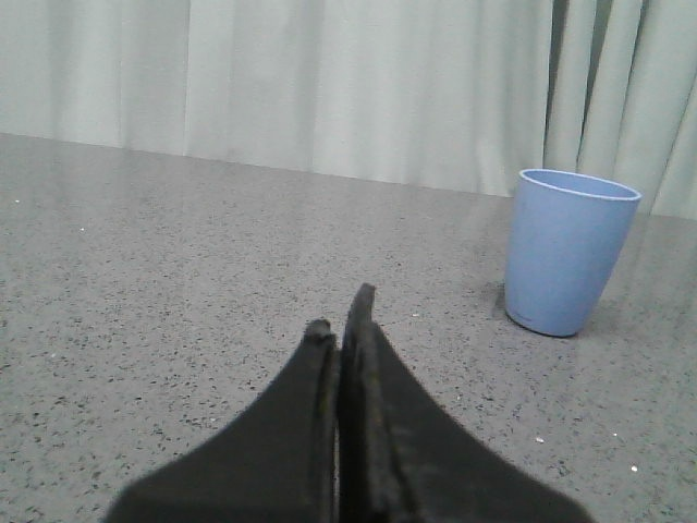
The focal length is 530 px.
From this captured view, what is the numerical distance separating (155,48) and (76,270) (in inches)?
17.46

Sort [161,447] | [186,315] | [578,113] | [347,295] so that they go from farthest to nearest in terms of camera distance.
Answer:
[578,113]
[347,295]
[186,315]
[161,447]

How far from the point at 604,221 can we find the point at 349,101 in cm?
48.2

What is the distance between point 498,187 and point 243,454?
30.59 inches

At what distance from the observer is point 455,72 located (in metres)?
0.738

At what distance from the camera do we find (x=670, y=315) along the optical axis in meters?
0.444

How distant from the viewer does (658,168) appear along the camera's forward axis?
792mm

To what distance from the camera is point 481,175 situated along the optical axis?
0.793 m

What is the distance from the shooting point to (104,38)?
0.717m

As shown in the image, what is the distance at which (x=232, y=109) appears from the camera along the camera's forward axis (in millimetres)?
753

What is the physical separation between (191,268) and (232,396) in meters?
0.163

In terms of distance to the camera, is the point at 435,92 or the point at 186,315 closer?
the point at 186,315

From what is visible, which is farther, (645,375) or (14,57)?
(14,57)

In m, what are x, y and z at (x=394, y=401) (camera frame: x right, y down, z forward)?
(0.007, 0.026, 0.084)

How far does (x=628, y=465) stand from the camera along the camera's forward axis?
0.844ft

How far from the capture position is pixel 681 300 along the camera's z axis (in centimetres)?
48.1

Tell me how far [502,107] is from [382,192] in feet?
0.687

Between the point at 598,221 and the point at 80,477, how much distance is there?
30.7 centimetres

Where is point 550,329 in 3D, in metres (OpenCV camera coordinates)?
(0.140, 0.064, 0.375)

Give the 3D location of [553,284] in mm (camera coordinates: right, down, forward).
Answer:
(137, 32, 360)

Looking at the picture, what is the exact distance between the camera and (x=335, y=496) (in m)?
0.092

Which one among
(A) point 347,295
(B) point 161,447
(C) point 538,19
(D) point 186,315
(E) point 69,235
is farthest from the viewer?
(C) point 538,19
